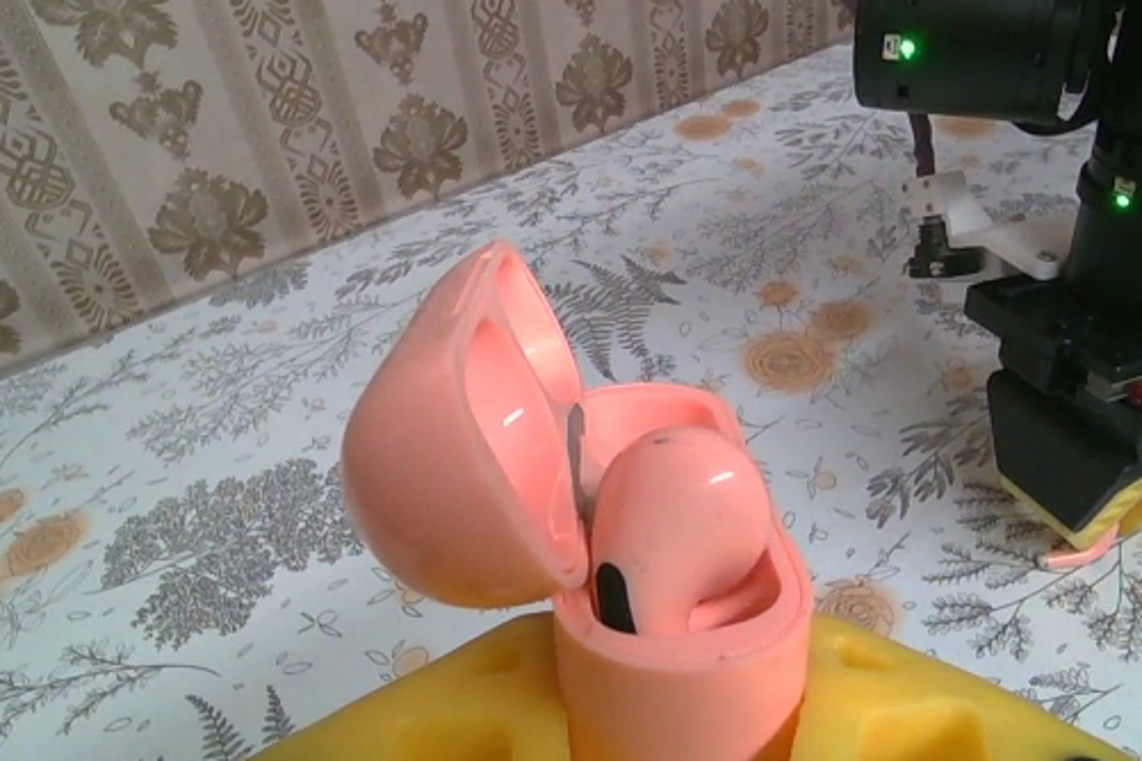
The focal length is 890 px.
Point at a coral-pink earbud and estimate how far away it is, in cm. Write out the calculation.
Position in the image: (682, 511)
Edges: (591, 530), (771, 530)
Span in pixels = 771 - 591 = 180 px
Real span: about 1.5 cm
Distance from the camera = focal length * real span / span in pixels = 890 * 1.5 / 180 = 7.4 cm
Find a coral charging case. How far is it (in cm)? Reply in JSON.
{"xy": [463, 488], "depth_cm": 6.0}
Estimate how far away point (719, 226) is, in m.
0.528
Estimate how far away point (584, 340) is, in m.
0.453
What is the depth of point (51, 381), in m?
0.461
